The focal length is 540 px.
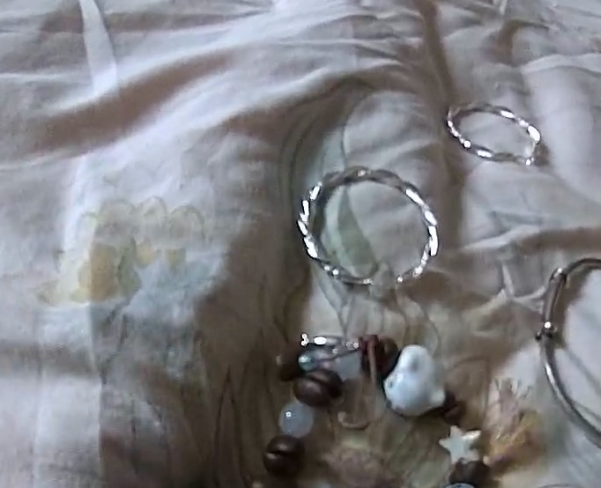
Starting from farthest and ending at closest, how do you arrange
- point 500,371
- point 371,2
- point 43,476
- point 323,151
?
1. point 371,2
2. point 323,151
3. point 500,371
4. point 43,476

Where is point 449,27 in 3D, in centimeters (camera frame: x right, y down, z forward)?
(6.6, -10.1, 22.8)

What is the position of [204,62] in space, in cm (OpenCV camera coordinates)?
(-3.1, -6.2, 17.2)

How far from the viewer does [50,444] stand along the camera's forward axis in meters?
0.081

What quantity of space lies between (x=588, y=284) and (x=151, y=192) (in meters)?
0.135

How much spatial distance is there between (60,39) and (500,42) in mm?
190

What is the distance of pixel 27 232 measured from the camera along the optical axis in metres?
0.124

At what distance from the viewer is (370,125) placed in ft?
0.544

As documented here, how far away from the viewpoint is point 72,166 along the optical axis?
0.141 m

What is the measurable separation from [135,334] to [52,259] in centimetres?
3.4

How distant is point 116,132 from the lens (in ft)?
0.495

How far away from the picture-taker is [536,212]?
0.575ft

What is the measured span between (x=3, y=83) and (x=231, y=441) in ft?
0.454

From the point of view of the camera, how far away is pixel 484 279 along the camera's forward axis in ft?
0.499

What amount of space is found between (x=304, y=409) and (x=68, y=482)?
0.053 meters

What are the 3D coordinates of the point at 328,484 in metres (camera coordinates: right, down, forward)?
(0.006, 0.050, 0.105)

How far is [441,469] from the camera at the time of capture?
0.377 feet

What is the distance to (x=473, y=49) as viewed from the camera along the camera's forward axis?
22.5 centimetres

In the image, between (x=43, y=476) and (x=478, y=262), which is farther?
(x=478, y=262)

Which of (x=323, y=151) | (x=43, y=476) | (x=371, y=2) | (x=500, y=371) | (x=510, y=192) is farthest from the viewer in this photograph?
(x=371, y=2)

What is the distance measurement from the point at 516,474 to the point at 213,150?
0.371 ft

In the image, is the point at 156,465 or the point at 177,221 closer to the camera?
the point at 156,465

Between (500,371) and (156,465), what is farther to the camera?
(500,371)
